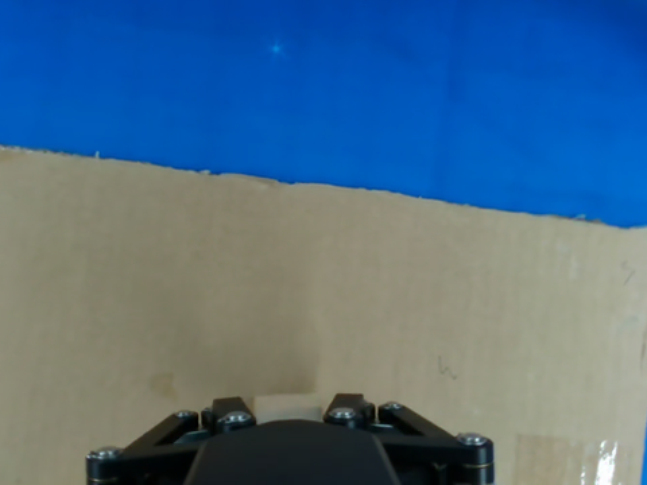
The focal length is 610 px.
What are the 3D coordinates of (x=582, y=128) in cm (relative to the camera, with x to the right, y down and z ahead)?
(13.3, -5.8, 32.1)

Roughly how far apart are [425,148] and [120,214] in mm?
156

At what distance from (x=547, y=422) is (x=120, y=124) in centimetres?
25.9

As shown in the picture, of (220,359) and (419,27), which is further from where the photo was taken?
(419,27)

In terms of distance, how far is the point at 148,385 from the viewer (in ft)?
0.950

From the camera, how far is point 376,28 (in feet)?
1.034

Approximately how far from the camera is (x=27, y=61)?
0.298m

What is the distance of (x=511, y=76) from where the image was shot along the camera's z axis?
0.320 metres

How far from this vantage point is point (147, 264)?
29.4 cm

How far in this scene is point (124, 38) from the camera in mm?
303

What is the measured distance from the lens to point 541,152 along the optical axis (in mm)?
318

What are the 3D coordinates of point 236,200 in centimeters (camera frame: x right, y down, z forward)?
(-4.3, -2.1, 30.1)

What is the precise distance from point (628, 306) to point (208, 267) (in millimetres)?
212

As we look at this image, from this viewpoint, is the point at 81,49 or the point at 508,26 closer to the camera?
the point at 81,49

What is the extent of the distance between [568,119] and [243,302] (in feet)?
0.624

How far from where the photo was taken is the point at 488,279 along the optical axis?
31.0 cm

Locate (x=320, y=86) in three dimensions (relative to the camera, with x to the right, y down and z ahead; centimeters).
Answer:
(-0.2, -7.9, 31.0)

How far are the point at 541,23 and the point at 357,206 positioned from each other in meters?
0.135

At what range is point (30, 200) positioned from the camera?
0.291 m

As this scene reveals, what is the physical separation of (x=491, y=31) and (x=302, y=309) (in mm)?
172

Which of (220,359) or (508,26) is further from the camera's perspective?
(508,26)
